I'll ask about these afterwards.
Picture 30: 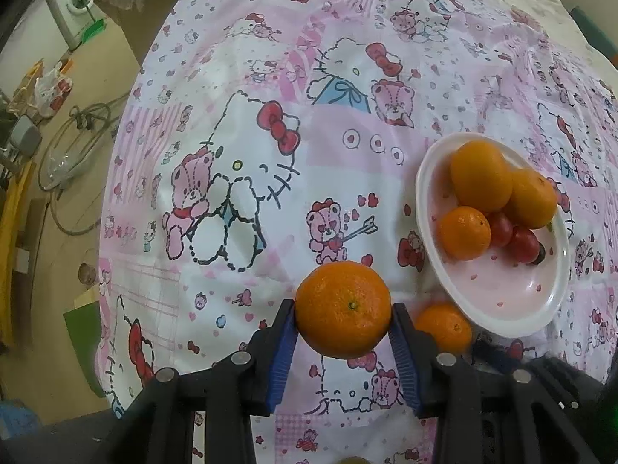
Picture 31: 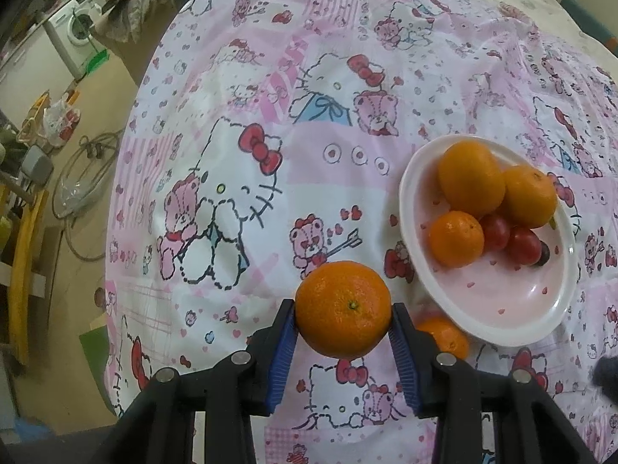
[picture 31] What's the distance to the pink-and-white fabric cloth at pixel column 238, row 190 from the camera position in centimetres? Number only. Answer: 17.6
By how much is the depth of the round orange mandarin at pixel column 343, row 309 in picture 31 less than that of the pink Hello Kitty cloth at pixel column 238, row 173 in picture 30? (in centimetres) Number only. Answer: 6.5
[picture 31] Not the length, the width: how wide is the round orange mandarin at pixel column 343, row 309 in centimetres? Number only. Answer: 4.1
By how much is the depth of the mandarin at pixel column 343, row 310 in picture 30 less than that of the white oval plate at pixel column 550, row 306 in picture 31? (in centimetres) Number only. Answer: 7.5
